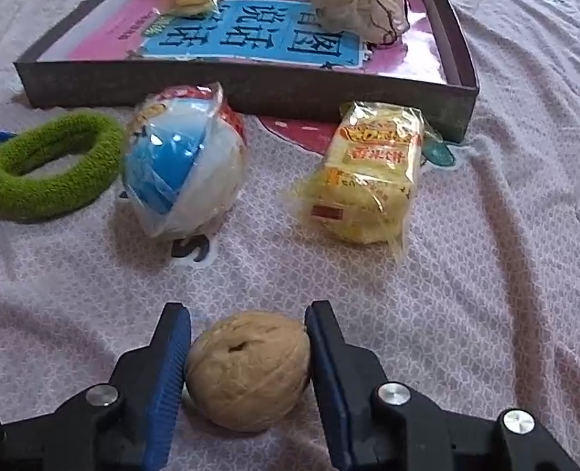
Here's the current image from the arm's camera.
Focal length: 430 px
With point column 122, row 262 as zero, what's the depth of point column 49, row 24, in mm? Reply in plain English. 173 mm farther.
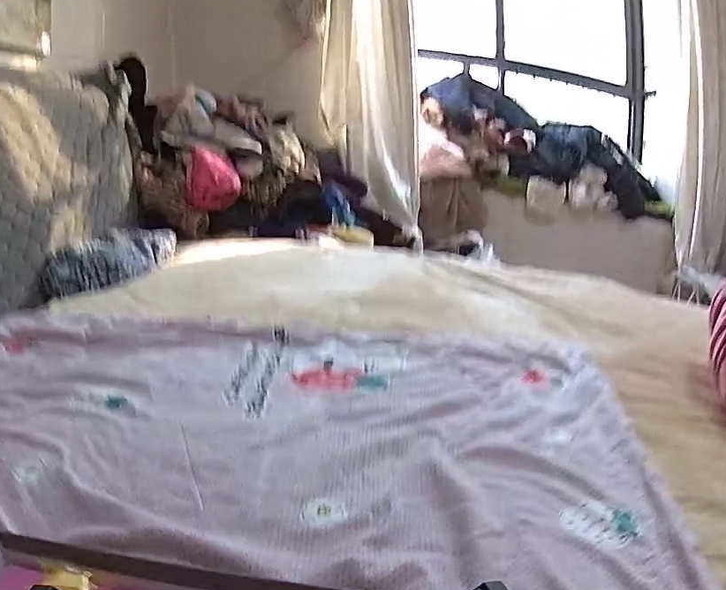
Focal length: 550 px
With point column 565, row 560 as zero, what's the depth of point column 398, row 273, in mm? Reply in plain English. 918 mm farther.
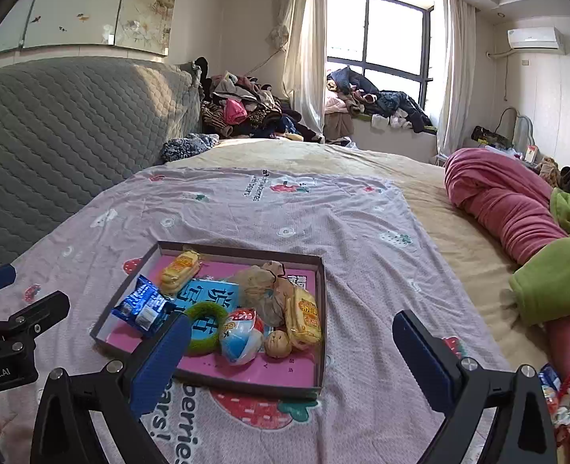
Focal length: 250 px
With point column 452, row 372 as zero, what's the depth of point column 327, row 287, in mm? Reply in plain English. 321 mm farther.
